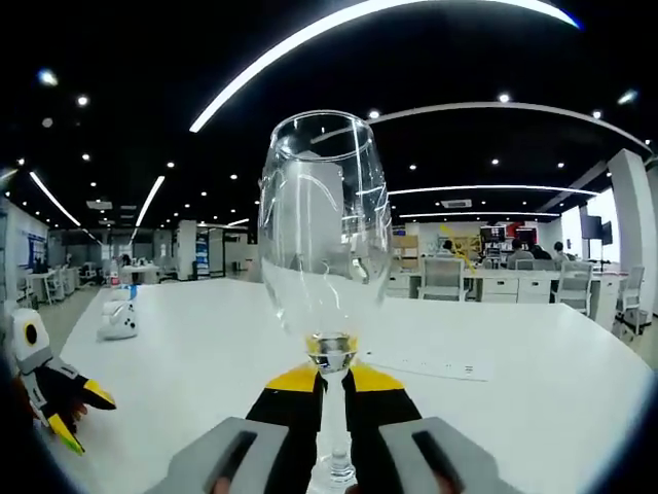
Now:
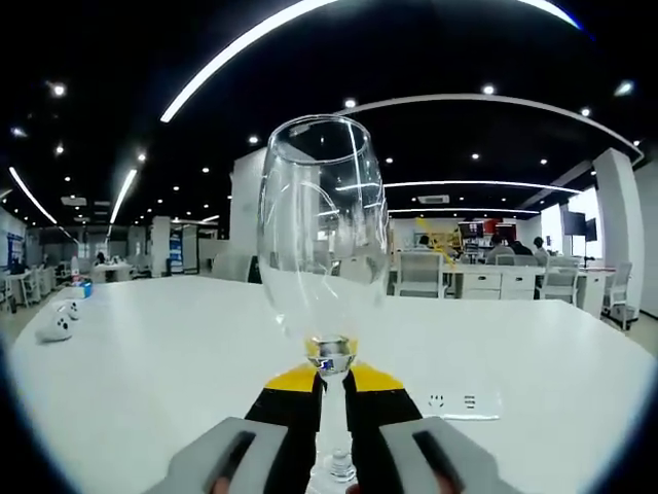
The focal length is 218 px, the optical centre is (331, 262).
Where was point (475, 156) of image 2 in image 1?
[495, 162]
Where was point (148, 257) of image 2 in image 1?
[174, 260]
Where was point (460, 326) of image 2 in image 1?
[470, 323]
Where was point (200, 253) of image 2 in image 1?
[226, 256]
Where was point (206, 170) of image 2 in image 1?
[234, 177]
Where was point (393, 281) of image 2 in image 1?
[417, 286]
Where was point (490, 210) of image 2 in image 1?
[512, 213]
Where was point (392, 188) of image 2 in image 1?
[416, 193]
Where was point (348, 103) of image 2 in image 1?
[371, 114]
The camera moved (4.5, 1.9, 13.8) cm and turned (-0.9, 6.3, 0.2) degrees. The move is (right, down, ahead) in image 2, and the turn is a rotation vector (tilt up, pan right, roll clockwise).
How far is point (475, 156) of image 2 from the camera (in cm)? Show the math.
Same point in image 1: (495, 162)
Lens distortion: too large to triangulate
Depth by eye ≈ 297.7 cm
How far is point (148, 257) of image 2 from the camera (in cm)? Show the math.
Same point in image 1: (174, 260)
Lens distortion: too large to triangulate
Depth by eye ≈ 413.7 cm
